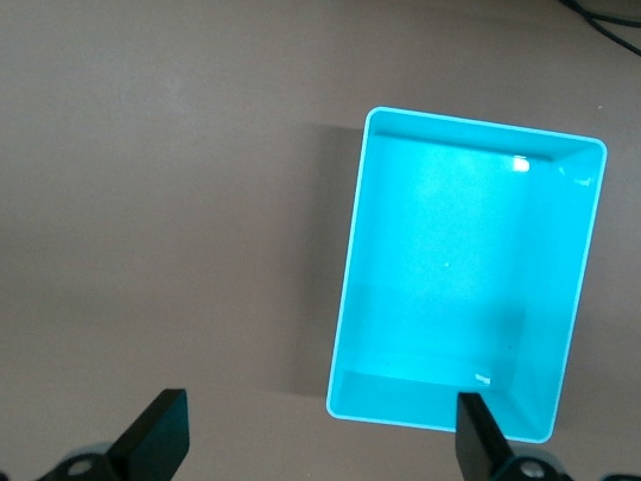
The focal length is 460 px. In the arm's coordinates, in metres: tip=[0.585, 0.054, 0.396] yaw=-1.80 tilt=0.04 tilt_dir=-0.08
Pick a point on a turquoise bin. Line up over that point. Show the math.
Turquoise bin: at (476, 210)
Where the gripper would land: (344, 276)
Gap right in the image ≈ 0.158 m
Gap up in the image ≈ 0.059 m
Image right, in the arm's axes = (cos(yaw), sin(yaw)) = (cos(-1.80), sin(-1.80)) = (-0.227, -0.974)
Image up, in the arm's axes = (-sin(yaw), cos(yaw)) = (0.974, -0.227)
Move = gap right · image right + gap up · image up = 0.158 · (-0.227, -0.974) + 0.059 · (0.974, -0.227) = (0.022, -0.167) m
Goal = tip + move = (0.585, 0.054) + (0.022, -0.167) = (0.607, -0.113) m
Length of the move = √(0.022² + (-0.167)²) = 0.168 m
Lined up to begin with (within 0.02 m)? 0.168 ≥ 0.02, so no
